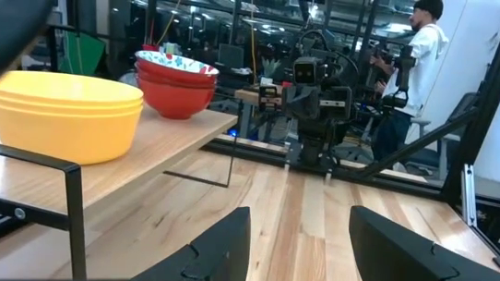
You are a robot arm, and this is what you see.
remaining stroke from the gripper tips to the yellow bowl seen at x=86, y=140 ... 0.131 meters
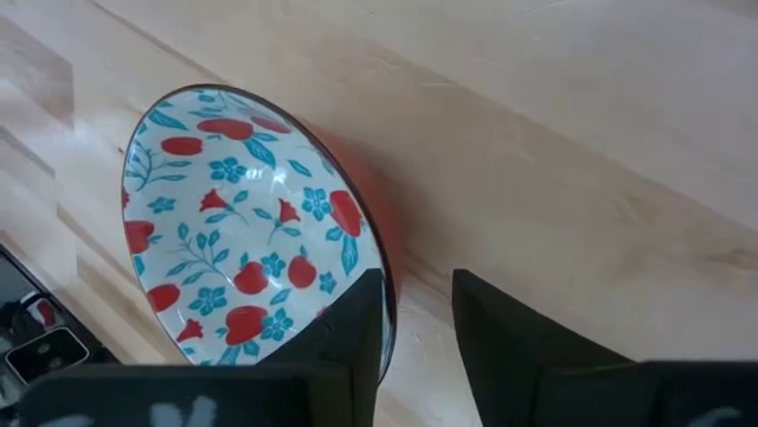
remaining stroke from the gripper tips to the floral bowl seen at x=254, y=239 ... 0.069 meters
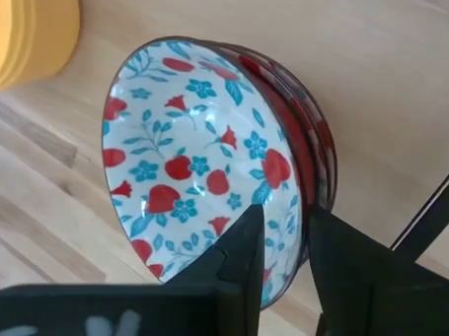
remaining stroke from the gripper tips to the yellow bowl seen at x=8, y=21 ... 0.098 meters
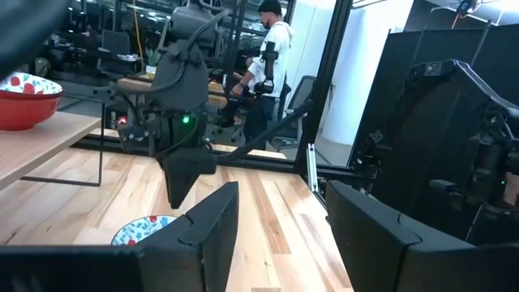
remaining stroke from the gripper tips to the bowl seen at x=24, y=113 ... 0.246 meters
